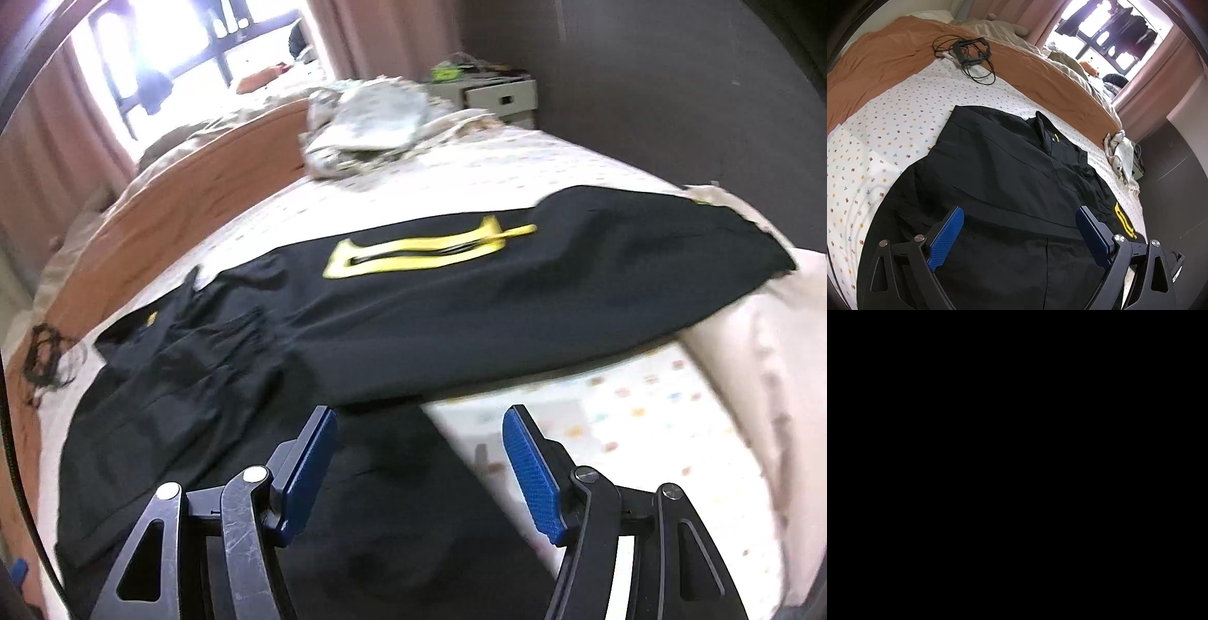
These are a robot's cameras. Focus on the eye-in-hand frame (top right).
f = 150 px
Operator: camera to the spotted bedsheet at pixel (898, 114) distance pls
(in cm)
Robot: Approximately 22.3 centimeters.
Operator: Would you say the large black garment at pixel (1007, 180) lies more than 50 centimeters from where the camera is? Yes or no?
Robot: No.
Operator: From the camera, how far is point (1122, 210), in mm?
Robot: Approximately 448 millimeters.
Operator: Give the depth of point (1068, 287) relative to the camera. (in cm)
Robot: Approximately 18.3 centimeters.
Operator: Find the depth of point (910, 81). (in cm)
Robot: Approximately 29.1 centimeters.
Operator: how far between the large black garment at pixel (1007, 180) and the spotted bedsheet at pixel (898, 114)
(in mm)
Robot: Approximately 278 millimeters.
